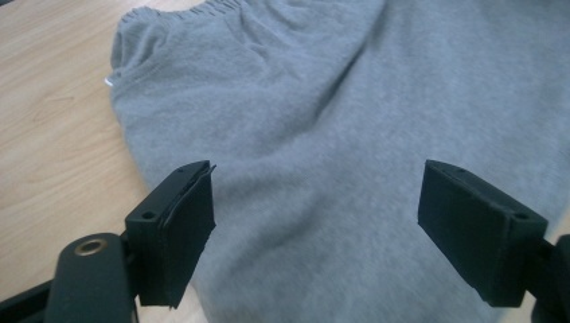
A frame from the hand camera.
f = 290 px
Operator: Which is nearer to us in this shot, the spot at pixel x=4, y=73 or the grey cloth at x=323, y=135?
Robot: the grey cloth at x=323, y=135
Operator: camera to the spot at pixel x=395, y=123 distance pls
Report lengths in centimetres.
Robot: 19.9 cm
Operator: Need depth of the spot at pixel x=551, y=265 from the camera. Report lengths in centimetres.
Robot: 6.1 cm
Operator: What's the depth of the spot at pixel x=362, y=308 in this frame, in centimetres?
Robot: 14.3 cm
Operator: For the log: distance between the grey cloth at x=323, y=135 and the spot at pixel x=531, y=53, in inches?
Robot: 7.4 in
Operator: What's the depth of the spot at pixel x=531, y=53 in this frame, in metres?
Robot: 0.232 m
